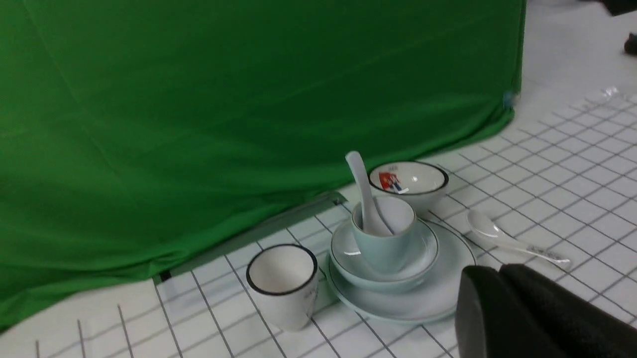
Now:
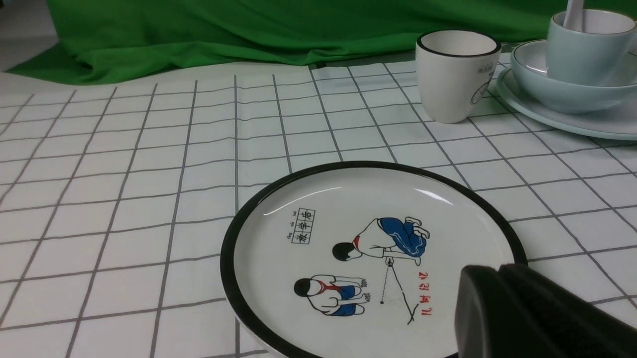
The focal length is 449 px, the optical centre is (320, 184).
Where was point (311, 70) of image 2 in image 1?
[157, 287]
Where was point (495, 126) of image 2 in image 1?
[334, 321]
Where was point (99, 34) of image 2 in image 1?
out of view
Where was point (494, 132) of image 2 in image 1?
[335, 331]
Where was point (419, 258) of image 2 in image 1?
out of view
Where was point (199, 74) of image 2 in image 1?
[38, 329]
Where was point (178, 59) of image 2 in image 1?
[10, 318]
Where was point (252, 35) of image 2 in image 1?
[85, 266]
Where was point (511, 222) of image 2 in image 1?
out of view
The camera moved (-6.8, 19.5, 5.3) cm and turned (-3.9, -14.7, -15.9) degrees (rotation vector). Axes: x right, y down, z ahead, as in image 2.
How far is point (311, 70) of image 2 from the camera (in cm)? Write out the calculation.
Same point in image 1: (157, 287)
Lens distortion: small
With the camera's turn undone = (157, 287) rotated by (3.9, 14.7, 15.9) degrees = (262, 221)
Shift in y = 221 - 70 = 151 px
Pixels from centre = 221 - 184 = 37 px
Depth = (focal length * move down - pixels from centre * move ahead) / shift = (449 * 19.5 - 37 * 5.3) / 151 = (8755.5 - 196.1) / 151 = 8559.4 / 151 = 56.7 cm
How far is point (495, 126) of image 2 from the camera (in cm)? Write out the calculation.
Same point in image 1: (334, 321)
Lens distortion: small
With the camera's turn undone = (334, 321) rotated by (3.9, 14.7, 15.9) degrees = (415, 307)
Shift in y = 307 - 126 = 181 px
Pixels from centre = 307 - 184 = 123 px
Depth = (focal length * move down - pixels from centre * move ahead) / shift = (449 * 19.5 - 123 * 5.3) / 181 = (8755.5 - 651.9) / 181 = 8103.6 / 181 = 44.8 cm
